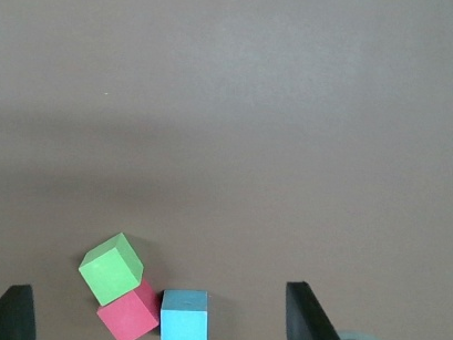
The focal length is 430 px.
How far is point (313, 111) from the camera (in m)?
0.586
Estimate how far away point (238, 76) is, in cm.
58.3
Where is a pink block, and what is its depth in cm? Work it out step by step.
Pixel: (132, 316)
Opposite edges: (109, 329), (158, 297)
Apparent span = √((158 − 109)² + (329 − 297)²) = 59 px
Physical span ≈ 7.7 cm
Depth = focal length × physical span / apparent span = 430 × 7.7 / 59 = 56.1 cm
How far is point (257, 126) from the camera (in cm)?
58.9
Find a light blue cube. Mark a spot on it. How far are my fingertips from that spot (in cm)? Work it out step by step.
Where the fingertips would meet: pixel (161, 288), depth ≈ 16.4 cm
Light blue cube: pixel (183, 312), depth ≈ 56.3 cm
Forward = object depth − fingertip depth = 56.3 − 16.4 = 39.9 cm
Right of the fingertips ≈ 0.2 cm
Down from the fingertips ≈ 17.8 cm
Straight-line distance = √(forward² + right² + down²) = √(39.9² + 0.2² + 17.8²) = 43.7 cm
